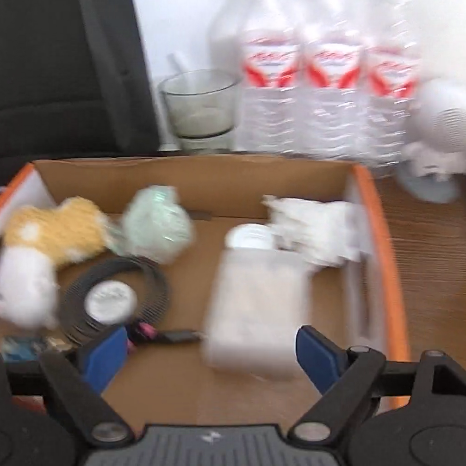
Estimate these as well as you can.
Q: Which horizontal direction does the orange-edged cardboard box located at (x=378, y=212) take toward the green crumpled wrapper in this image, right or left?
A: Left.
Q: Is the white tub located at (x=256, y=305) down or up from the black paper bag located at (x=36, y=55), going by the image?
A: Down.
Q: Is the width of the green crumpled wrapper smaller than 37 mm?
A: Nope.
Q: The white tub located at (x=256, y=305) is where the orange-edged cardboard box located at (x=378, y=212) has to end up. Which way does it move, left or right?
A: Left.
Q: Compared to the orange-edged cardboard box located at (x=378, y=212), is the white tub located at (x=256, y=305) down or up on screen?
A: Down.
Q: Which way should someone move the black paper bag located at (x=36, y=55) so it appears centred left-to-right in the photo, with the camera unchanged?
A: Right.
